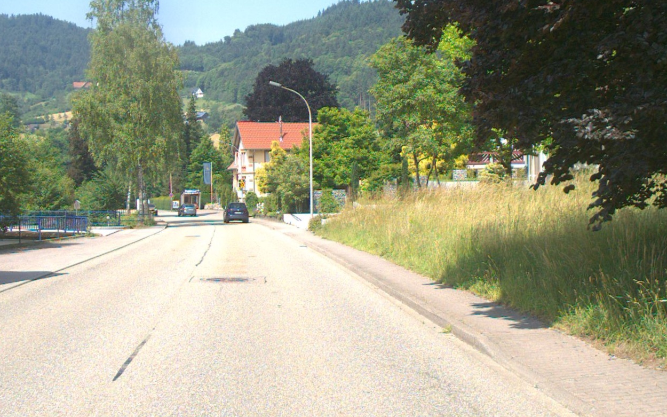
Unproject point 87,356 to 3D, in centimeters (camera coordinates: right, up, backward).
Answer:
(-246, -142, -854)

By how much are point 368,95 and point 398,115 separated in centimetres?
270

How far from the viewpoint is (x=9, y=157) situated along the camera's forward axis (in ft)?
111

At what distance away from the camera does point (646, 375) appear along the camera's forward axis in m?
7.38

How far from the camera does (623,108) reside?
7.51m

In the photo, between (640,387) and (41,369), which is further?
(41,369)

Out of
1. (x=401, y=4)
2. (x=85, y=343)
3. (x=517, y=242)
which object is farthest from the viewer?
(x=517, y=242)

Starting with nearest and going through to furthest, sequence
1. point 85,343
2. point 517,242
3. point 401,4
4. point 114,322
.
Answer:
1. point 85,343
2. point 114,322
3. point 401,4
4. point 517,242

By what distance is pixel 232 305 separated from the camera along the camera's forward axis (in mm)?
12852

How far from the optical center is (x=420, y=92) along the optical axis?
39077 millimetres

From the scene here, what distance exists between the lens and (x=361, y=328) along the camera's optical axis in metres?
10.6

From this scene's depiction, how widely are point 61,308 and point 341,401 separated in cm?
729

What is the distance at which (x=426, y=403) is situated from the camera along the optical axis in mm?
6661

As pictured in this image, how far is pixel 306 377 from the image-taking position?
299 inches

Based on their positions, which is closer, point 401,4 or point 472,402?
point 472,402

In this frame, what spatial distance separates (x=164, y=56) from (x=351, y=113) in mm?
17867

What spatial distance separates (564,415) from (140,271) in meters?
14.7

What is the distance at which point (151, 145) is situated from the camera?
60.3 m

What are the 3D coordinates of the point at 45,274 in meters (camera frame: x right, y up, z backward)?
(-6.72, -1.47, -19.80)

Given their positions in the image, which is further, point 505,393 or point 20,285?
point 20,285

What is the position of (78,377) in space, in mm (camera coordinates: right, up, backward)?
(-2225, -1409, -7419)

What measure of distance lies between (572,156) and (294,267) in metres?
11.5

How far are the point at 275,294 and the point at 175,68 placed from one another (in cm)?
5834
